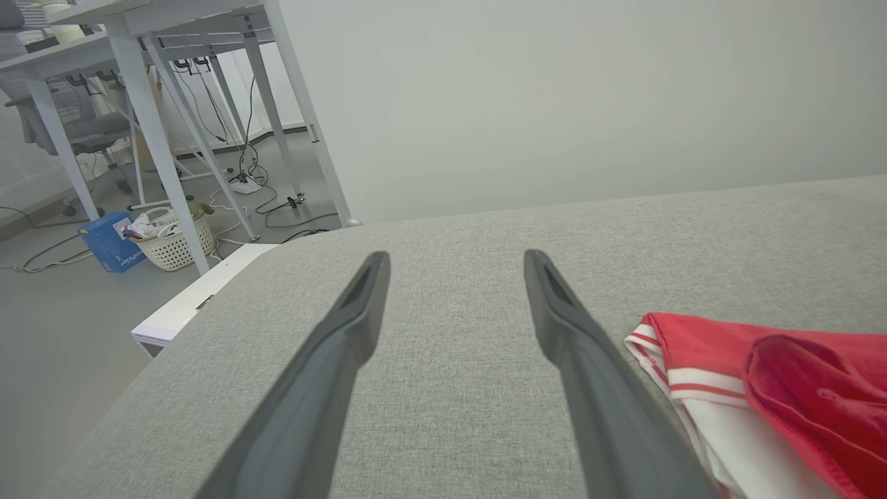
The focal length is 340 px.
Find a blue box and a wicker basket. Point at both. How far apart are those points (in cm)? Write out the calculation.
Blue box: at (111, 243), depth ~ 126.8 cm
Wicker basket: at (173, 240), depth ~ 117.3 cm
Gap in the image plane ~ 34.1 cm
Depth gap = 126.8 - 117.3 = 9.5 cm
Total distance = sqrt(gap in the image plane**2 + depth gap**2) = sqrt(34.1**2 + 9.5**2) = 35.4 cm
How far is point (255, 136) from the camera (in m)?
2.813
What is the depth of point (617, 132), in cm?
57.3
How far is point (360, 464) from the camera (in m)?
0.195
